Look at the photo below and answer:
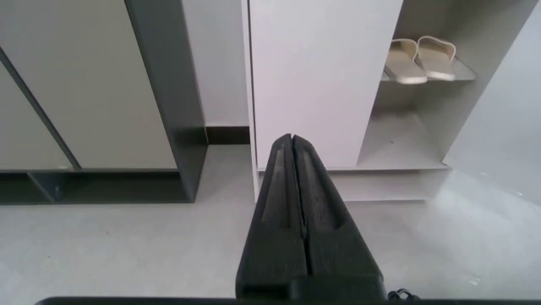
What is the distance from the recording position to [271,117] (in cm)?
62.1

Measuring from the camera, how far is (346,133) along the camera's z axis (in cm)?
65.8

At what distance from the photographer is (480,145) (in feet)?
2.134

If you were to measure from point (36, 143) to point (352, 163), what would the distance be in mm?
779

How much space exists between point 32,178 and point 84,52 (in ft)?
1.537

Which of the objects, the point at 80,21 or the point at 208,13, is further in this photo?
the point at 208,13

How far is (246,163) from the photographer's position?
97.0 centimetres

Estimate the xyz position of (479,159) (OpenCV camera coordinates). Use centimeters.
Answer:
(50.6, 0.9, 66.9)

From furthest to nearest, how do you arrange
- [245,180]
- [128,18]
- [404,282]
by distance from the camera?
[245,180] > [404,282] > [128,18]

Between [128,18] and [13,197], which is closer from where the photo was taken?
[128,18]

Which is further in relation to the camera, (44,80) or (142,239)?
(142,239)

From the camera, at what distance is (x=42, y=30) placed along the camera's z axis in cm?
49.9

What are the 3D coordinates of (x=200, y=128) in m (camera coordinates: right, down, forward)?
(-0.220, -0.090, 0.922)

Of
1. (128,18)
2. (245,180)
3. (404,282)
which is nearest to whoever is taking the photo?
(128,18)

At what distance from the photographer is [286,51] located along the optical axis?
1.700ft

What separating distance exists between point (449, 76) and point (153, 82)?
62.2 cm

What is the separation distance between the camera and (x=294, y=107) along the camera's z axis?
604mm

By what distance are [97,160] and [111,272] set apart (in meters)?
0.285

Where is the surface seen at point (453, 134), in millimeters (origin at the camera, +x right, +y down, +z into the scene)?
(457, -53, 689)

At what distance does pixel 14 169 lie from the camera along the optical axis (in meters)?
0.746

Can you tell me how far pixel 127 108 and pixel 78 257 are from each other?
0.439 m

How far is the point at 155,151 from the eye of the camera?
69.2cm

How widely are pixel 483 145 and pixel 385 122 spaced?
26.2cm
